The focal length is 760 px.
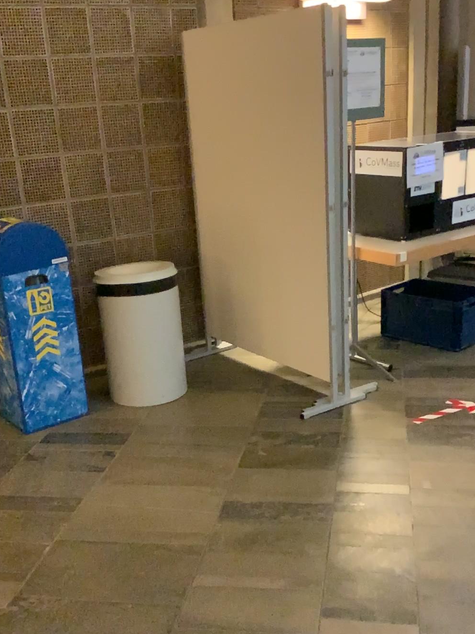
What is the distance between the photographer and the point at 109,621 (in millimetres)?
2408

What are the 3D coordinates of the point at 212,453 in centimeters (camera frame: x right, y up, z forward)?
(-11, -64, 356)

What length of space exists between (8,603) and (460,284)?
350cm

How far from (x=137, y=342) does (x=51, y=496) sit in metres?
1.08

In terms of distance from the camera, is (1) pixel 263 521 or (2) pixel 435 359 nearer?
(1) pixel 263 521

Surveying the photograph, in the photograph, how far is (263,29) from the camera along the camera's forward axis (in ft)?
12.5

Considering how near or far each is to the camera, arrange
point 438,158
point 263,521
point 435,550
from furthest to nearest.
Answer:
1. point 438,158
2. point 263,521
3. point 435,550

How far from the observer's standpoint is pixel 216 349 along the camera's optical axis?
4837 mm

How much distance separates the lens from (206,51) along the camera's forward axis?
4.28m

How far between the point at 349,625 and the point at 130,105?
3.22 m

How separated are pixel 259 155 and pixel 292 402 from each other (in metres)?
1.32

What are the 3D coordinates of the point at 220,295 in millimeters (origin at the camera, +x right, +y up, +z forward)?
(-106, 132, 4724)

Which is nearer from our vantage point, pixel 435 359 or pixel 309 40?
pixel 309 40

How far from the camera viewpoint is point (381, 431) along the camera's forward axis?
12.0ft

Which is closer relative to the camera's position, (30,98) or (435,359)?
(30,98)

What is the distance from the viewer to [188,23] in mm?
4579

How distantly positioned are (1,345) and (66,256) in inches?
26.6

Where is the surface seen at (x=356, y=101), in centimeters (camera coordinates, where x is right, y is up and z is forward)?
(63, 113, 408)

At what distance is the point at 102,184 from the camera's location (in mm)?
4483

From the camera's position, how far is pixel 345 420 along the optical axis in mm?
3789

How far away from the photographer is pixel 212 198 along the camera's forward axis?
14.9 ft

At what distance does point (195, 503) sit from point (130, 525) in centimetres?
29

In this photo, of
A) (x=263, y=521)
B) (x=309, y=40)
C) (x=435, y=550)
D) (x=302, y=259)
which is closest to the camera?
(x=435, y=550)
